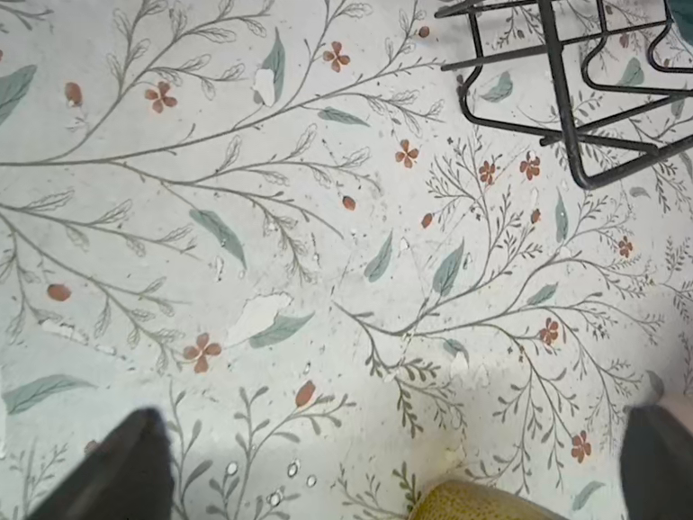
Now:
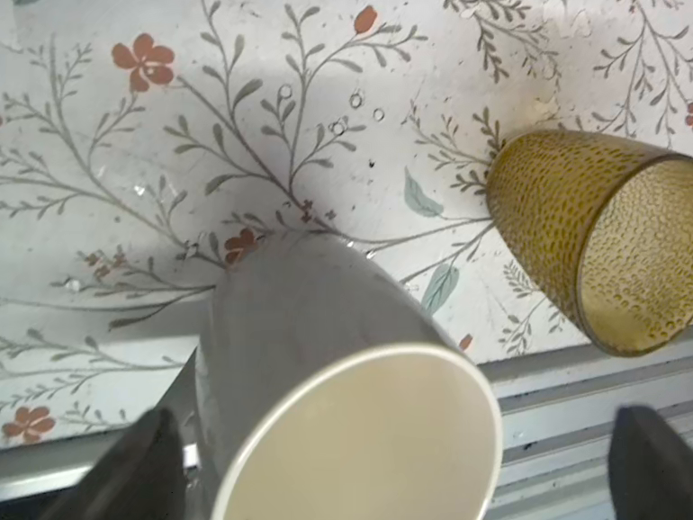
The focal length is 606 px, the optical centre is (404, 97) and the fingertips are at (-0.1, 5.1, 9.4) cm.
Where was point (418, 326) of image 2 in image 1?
out of view
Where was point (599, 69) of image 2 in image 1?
[498, 415]
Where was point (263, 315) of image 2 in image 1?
out of view
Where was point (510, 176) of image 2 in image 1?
out of view
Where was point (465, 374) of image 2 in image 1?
out of view
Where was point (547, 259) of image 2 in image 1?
out of view
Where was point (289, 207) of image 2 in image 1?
out of view
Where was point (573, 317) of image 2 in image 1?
out of view
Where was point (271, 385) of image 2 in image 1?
out of view
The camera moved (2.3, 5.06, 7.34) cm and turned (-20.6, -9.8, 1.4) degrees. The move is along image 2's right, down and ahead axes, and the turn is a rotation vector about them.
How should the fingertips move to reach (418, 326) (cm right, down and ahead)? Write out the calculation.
Match in image 1: out of view, so can't triangulate
Depth ≈ 16.4 cm
Right of the camera ≈ 0.4 cm
Down from the camera ≈ 5.8 cm
Offset = (right, down, depth) − fingertips = (0.4, 5.8, 16.4) − (-0.1, 5.1, 9.4) = (0.5, 0.7, 7.0) cm
Between the fingers? no
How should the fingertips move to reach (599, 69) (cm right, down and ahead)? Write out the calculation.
Match in image 1: (498, 415)
Lens distortion: small, but non-square pixels can throw off triangulation
Depth ≈ 29.6 cm
Right of the camera = (x − centre x) × depth ÷ focal length = (599 − 404) × 29.6 ÷ 606 = 9.5 cm
Down from the camera = (y − centre y) × depth ÷ focal length = (69 − 97) × 29.6 ÷ 606 = -1.4 cm
Offset = (right, down, depth) − fingertips = (9.5, -1.4, 29.6) − (-0.1, 5.1, 9.4) = (9.6, -6.5, 20.2) cm
Between the fingers? no
